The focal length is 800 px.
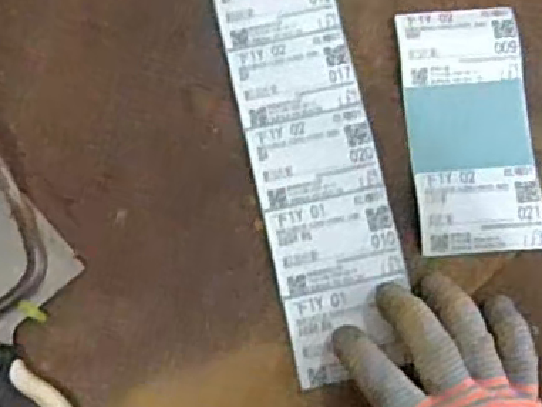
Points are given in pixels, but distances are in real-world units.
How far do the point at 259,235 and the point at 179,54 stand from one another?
0.125 metres

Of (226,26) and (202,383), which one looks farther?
(226,26)

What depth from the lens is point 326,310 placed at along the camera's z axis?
1.469 feet

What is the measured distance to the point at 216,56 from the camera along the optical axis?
49.1cm

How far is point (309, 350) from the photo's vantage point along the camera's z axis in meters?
0.444

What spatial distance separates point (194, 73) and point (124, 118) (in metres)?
0.050

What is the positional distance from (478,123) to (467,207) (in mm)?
54

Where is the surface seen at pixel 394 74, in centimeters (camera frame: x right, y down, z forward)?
(7.5, -7.7, 47.7)

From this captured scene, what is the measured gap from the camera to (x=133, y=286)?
0.459 meters

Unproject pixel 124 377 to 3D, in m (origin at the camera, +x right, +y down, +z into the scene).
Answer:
(-0.080, 0.097, 0.448)

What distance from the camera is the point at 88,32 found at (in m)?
0.504

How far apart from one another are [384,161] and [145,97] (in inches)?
5.87

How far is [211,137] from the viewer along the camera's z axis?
477mm

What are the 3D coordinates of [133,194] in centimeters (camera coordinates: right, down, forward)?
(-7.9, -0.5, 47.0)

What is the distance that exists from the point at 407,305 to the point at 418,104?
0.406 feet

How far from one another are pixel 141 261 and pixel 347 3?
198 mm

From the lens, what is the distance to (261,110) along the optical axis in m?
0.477

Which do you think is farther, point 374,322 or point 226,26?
point 226,26

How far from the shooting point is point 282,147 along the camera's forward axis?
46.9cm

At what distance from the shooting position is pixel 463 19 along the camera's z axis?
483 millimetres
